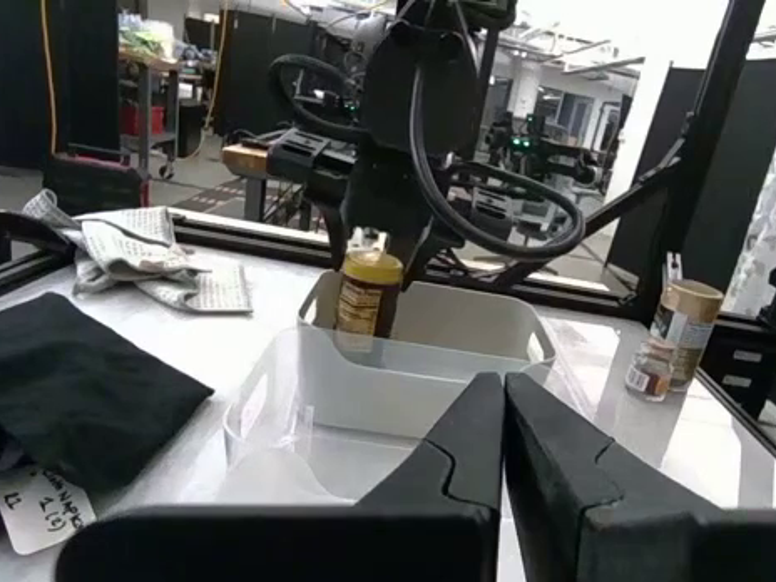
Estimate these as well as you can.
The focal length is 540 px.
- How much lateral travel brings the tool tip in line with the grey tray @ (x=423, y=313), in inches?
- 1.7 inches left
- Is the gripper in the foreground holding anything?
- No, the black jaws in the foreground are closed and don't appear to be holding anything.
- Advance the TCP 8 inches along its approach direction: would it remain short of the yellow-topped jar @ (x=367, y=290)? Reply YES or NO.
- YES
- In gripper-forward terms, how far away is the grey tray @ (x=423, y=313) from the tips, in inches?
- around 15.2 inches
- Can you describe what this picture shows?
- A robot workspace with a white table holding a clear bin and a light grey bin, a dark cloth, a printed cloth and some jars, with another black robot arm behind them and a workshop in the background.
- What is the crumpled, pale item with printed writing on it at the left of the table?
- A cloth with a text print
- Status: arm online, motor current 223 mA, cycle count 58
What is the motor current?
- 223 mA
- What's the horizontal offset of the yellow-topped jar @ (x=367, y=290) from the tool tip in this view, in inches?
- 3.2 inches left
